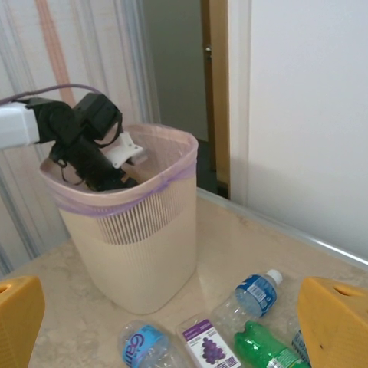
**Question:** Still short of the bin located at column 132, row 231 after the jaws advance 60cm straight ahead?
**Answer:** No

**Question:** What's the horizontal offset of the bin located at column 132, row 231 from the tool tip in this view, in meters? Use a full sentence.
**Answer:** Seen from the wrist camera, the bin located at column 132, row 231 is offset from the fingertips by 0.060m left.

